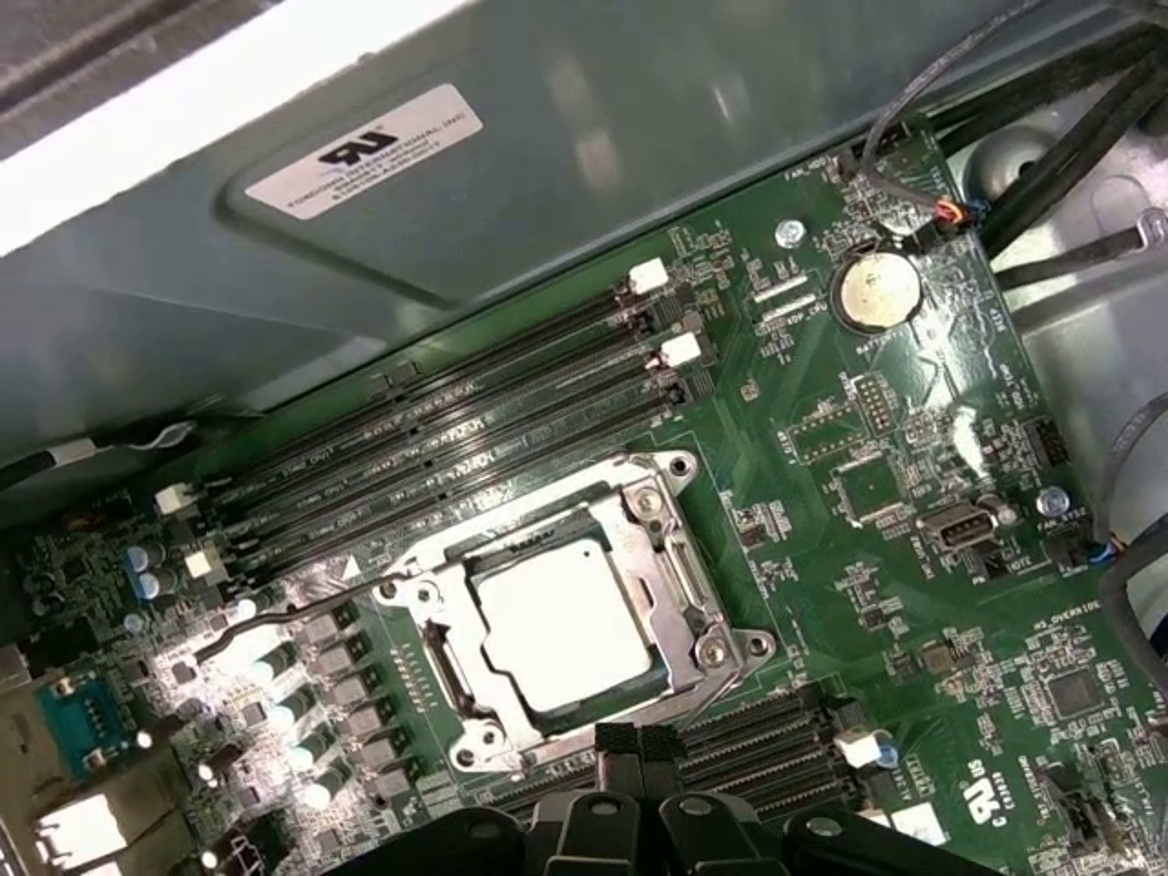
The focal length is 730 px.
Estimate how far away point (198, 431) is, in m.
0.209
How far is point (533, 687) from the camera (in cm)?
20.6
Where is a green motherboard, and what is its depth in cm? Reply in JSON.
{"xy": [822, 356], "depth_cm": 19.6}
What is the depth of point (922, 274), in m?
0.191
